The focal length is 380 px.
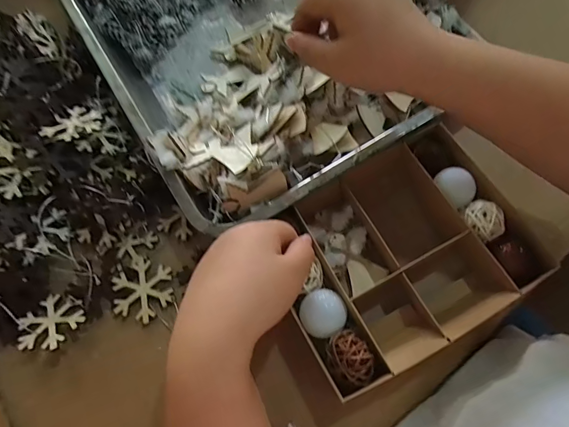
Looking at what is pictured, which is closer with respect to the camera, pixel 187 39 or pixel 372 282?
pixel 372 282

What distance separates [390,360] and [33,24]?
51.2cm

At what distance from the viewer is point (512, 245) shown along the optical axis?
0.317 metres

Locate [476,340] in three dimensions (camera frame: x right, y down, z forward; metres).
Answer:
(0.173, 0.114, 0.330)

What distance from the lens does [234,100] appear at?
417 mm

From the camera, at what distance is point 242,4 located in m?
0.485

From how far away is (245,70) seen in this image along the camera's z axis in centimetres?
44.6

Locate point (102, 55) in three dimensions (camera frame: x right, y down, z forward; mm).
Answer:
(-190, -166, 414)

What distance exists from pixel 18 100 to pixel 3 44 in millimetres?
92

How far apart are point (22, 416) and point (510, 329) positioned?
455 millimetres

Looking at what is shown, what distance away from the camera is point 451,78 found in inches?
10.38

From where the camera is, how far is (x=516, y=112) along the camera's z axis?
0.255 m

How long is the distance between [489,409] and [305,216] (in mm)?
213

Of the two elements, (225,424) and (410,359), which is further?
(410,359)

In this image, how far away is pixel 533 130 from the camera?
25.5cm

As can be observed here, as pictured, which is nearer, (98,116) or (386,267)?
(386,267)

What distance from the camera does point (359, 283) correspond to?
0.339 m

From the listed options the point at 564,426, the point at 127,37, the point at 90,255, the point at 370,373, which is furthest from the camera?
the point at 127,37

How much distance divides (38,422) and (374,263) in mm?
310

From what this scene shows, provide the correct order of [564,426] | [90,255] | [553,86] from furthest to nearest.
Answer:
1. [90,255]
2. [553,86]
3. [564,426]

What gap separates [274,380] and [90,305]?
17.7 centimetres

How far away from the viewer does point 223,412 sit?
0.217 meters

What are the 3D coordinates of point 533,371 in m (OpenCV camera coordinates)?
(0.173, 0.109, 0.253)
